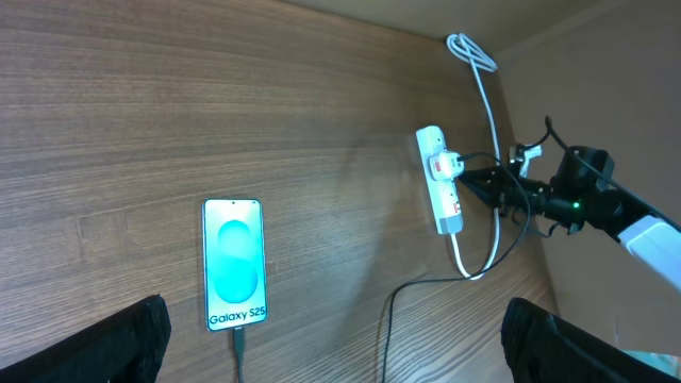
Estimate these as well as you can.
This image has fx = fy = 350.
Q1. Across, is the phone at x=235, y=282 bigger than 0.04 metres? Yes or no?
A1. Yes.

